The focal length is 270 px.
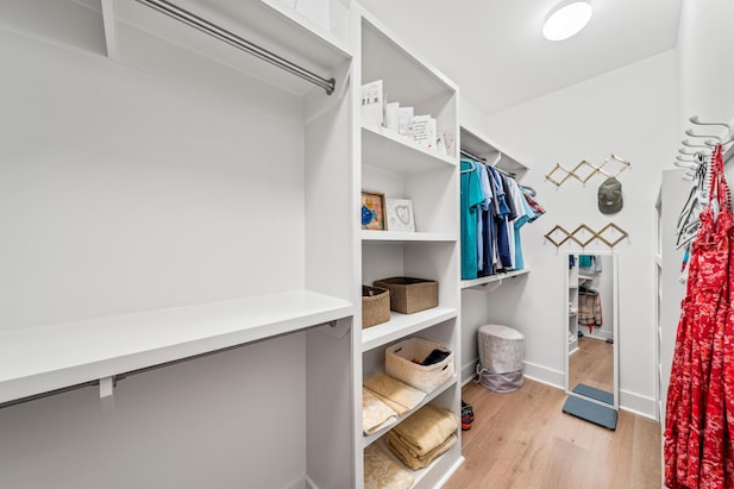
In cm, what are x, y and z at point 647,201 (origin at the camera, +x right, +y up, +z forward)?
(210, 32, 205)

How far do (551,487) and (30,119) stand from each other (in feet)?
8.36

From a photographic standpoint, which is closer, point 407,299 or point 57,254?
point 57,254

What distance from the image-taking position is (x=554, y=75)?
2.25m

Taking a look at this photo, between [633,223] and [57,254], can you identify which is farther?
[633,223]

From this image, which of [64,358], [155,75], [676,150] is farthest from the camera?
[676,150]

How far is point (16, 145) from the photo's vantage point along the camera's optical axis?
2.43ft

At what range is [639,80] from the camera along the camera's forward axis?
2.07m

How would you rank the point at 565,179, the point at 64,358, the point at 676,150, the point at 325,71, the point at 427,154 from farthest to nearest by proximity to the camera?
the point at 565,179 → the point at 676,150 → the point at 427,154 → the point at 325,71 → the point at 64,358

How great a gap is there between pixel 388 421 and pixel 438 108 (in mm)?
1648

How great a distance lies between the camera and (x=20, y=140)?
747 mm

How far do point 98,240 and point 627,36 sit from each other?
309 cm

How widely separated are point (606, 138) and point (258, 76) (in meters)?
2.60

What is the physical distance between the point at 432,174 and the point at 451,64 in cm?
111

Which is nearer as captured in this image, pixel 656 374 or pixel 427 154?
pixel 427 154

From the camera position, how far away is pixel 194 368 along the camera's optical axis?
103cm

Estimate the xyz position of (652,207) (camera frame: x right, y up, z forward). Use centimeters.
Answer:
(211, 27, 203)

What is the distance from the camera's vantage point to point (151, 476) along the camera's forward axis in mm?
940

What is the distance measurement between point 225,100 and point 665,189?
2126 millimetres

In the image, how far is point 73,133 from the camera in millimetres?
812

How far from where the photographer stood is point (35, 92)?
2.51 feet

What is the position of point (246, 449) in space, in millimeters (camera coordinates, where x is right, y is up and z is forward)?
(-508, -867, 1159)

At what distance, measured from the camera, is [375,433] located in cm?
110
